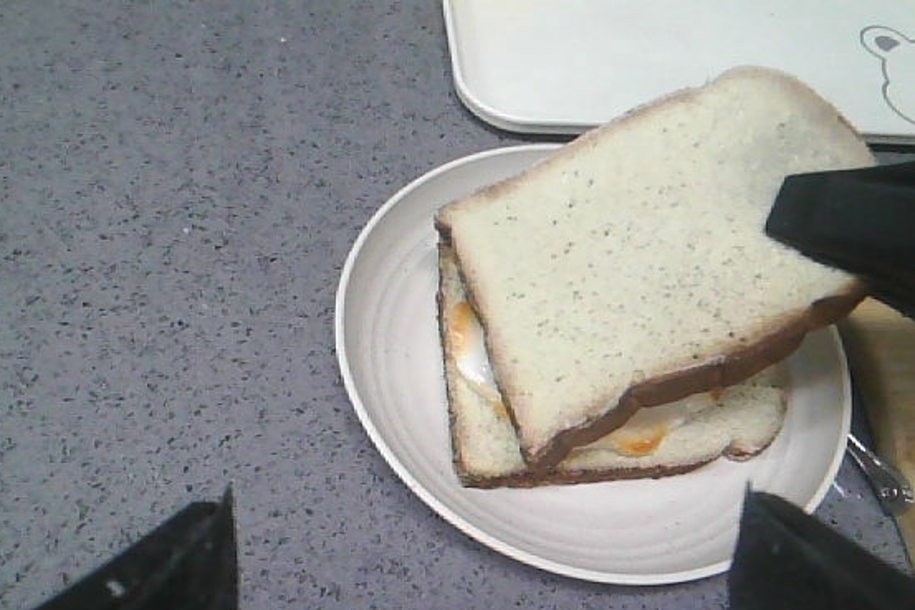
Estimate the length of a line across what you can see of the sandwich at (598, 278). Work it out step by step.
Real span ≈ 13.7 cm
Endpoints: (439, 290), (819, 263)
Apparent span = √((819 − 439)² + (290 − 263)²) = 381 px
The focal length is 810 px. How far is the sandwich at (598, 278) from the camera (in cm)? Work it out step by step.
Distance from the camera = focal length × real span ÷ apparent span = 810 × 13.7 ÷ 381 = 29.1 cm
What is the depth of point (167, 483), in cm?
27.8
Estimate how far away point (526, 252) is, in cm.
28.0
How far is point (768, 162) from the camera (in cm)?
27.1
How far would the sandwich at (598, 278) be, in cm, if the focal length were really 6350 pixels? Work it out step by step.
Distance from the camera = focal length × real span ÷ apparent span = 6350 × 13.7 ÷ 381 = 228.3 cm
